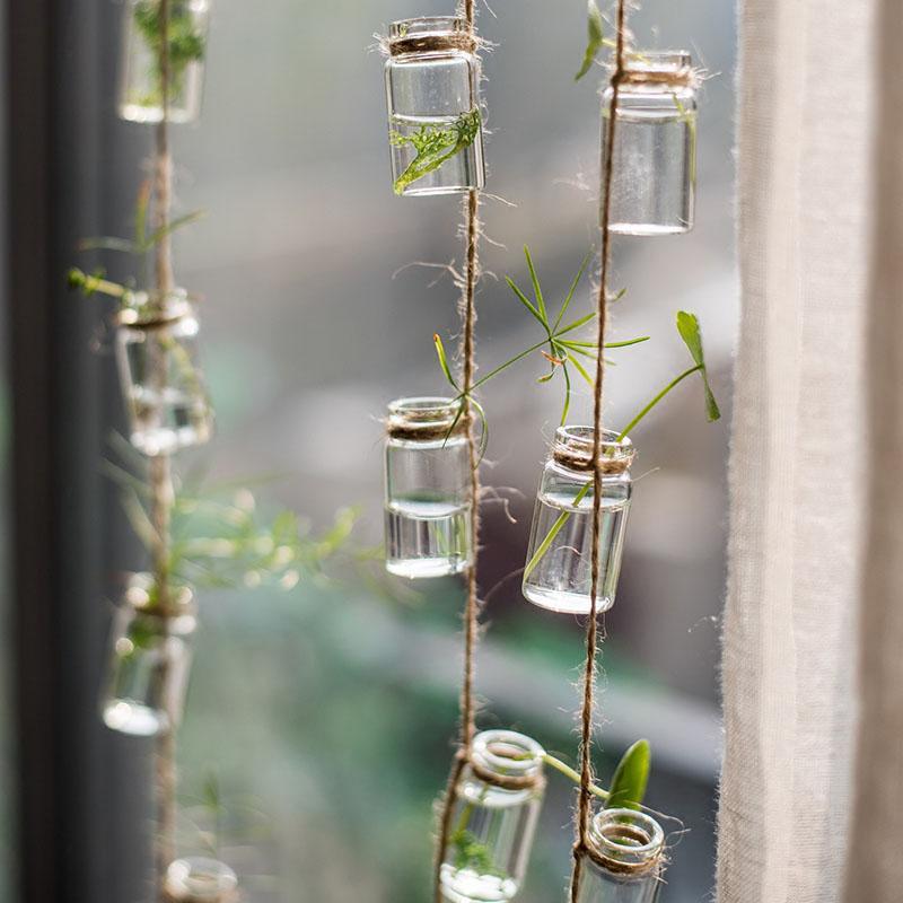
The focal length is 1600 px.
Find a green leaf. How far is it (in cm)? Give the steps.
Location: (698, 358)
Edge pixels: (684, 310), (716, 419)
Span in pixels = √((716 - 684)² + (419 - 310)²) = 114 px
Real span ≈ 2.5 cm
Depth = focal length · real span / span in pixels = 1600 · 2.5 / 114 = 35.1 cm
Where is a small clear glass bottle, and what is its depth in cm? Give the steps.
Location: (575, 524)
Edge pixels: (563, 612), (590, 427)
Span in pixels = √((590 - 563)² + (612 - 427)²) = 187 px
Real span ≈ 4.3 cm
Depth = focal length · real span / span in pixels = 1600 · 4.3 / 187 = 36.8 cm
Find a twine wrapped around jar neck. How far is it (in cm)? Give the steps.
Location: (432, 44)
Edge pixels: (388, 46), (478, 42)
Span in pixels = √((478 - 388)² + (46 - 42)²) = 90 px
Real span ≈ 2.0 cm
Depth = focal length · real span / span in pixels = 1600 · 2.0 / 90 = 35.6 cm
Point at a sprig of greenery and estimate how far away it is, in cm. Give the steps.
Location: (711, 414)
Edge pixels: (524, 577), (700, 331)
Span in pixels = √((700 - 524)² + (577 - 331)²) = 302 px
Real span ≈ 6.7 cm
Depth = focal length · real span / span in pixels = 1600 · 6.7 / 302 = 35.5 cm
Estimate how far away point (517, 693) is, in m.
0.548
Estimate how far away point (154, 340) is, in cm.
45.5
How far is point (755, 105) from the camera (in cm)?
32.6
